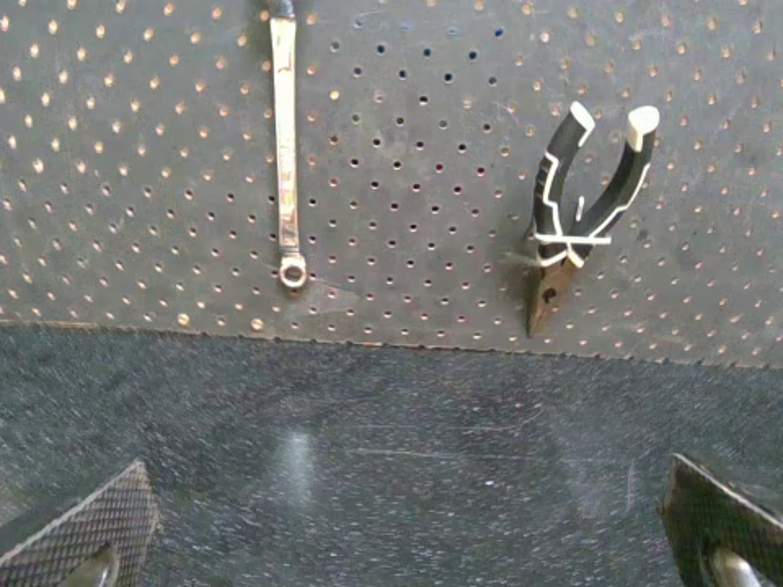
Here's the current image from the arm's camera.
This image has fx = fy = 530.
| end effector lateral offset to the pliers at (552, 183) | 3 inches right |
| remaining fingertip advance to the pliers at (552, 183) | 8 inches |
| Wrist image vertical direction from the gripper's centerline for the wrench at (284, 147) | up |
